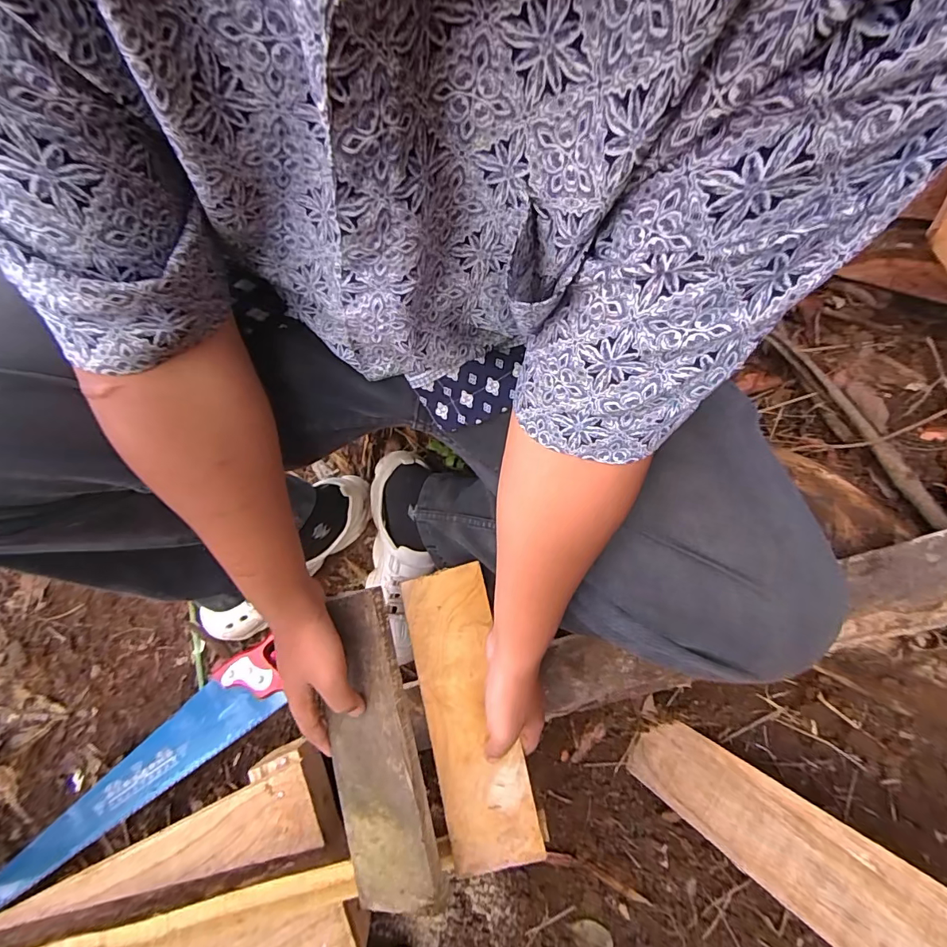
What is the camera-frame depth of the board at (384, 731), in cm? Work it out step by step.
Opposite edges: (340, 594), (407, 914)
Physical span across the line of sight ≈ 30.8 cm
Apparent span = sqrt((407 - 340)^2 + (914 - 594)^2) = 327 px
Focal length ≈ 460 px
Depth = focal length * physical span / apparent span = 460 * 30.8 / 327 = 43.3 cm
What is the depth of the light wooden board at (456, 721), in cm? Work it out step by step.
Opposite edges: (434, 572), (504, 869)
Physical span across the line of sight ≈ 31.3 cm
Apparent span = sqrt((504 - 434)^2 + (869 - 572)^2) = 305 px
Depth = focal length * physical span / apparent span = 460 * 31.3 / 305 = 47.2 cm
